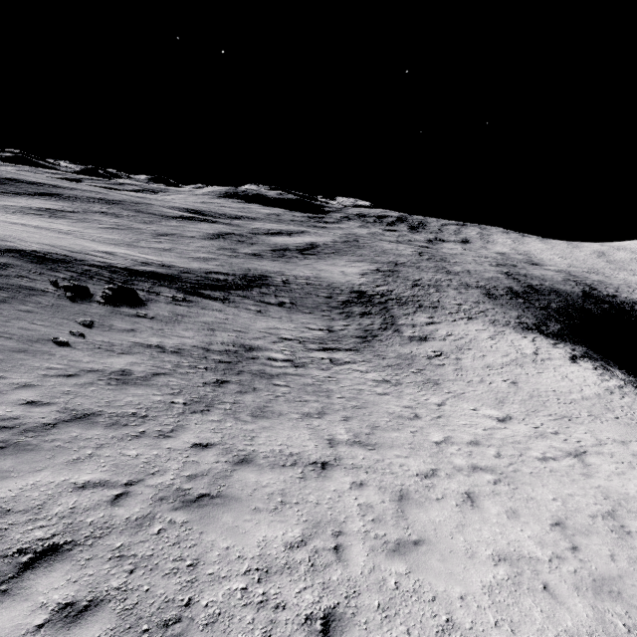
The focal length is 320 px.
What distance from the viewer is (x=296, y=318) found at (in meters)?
28.2

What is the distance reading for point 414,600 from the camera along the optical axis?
527 centimetres

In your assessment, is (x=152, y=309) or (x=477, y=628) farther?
(x=152, y=309)

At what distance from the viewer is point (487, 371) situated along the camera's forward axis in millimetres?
23406

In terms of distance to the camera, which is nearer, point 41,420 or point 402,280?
point 41,420

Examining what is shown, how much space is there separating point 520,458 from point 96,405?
1413 cm

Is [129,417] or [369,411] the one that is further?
[369,411]

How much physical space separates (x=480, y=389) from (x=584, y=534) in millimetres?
12543

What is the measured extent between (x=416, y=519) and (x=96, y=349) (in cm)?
1230

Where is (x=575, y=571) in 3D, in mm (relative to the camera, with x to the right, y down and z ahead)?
(5412, 5328, 6699)

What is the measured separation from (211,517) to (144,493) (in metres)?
1.37

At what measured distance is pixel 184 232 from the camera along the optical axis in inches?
2397

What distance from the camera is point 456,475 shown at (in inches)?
388

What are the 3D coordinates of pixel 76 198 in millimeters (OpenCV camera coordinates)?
(-57451, -28430, 75500)

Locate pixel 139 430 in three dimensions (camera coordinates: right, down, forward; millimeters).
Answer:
(-4501, 2821, 8023)

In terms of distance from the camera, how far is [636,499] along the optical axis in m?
10.2

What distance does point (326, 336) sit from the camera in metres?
25.6

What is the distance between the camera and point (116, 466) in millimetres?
6555

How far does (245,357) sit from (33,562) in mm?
12550

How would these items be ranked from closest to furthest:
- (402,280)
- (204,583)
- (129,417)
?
(204,583), (129,417), (402,280)

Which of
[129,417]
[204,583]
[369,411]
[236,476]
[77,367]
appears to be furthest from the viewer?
[369,411]

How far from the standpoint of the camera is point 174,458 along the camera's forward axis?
7.32 metres

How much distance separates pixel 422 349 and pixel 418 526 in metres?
20.8
